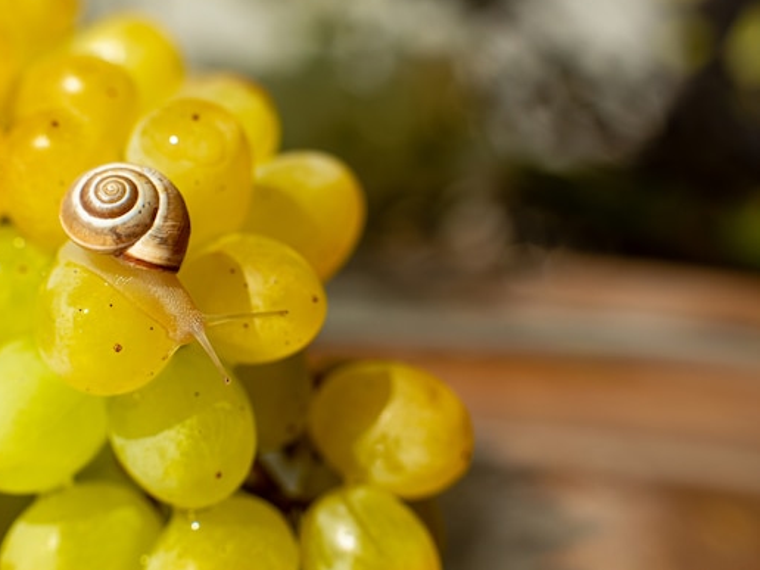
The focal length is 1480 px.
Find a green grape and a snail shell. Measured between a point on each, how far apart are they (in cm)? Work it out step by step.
Green grape: at (184, 433), depth ≈ 18.0 cm
Snail shell: at (128, 215), depth ≈ 16.9 cm
Difference across the image ≈ 2.7 cm
Depth difference = 18.0 − 16.9 = 1.1 cm
Distance = √(difference across the image² + depth difference²) = √(2.7² + 1.1²) = 2.9 cm
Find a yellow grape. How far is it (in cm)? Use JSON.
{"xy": [392, 427], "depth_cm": 19.8}
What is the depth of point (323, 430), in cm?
20.5
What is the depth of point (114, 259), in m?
0.175
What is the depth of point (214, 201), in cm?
19.0
